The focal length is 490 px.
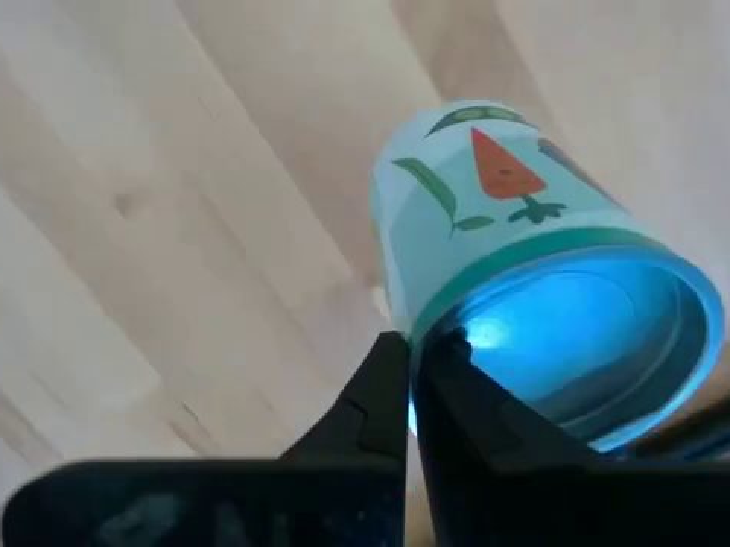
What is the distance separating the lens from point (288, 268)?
297 mm

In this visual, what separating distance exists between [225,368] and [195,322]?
1.40 inches

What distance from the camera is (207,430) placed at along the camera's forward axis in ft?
1.083

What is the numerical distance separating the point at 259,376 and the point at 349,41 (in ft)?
0.680

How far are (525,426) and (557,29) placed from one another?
0.846 feet

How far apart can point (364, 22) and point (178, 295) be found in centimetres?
19.1

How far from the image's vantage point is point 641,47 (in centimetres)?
26.0

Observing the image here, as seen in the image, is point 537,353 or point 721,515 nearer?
point 721,515

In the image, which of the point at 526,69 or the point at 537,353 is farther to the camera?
the point at 526,69

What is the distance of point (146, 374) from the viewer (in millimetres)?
318

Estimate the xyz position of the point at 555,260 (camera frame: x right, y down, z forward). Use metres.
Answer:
(0.034, -0.002, 0.086)

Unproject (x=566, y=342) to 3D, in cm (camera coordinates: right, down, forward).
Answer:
(4.9, 1.7, 12.0)

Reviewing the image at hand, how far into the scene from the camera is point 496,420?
6.6 centimetres

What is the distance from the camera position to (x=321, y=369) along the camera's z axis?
0.316 metres

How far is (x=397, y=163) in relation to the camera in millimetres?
135

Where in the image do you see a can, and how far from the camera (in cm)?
(520, 198), 9.9 cm

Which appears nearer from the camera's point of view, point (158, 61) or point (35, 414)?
point (158, 61)

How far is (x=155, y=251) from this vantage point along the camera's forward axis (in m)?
0.295
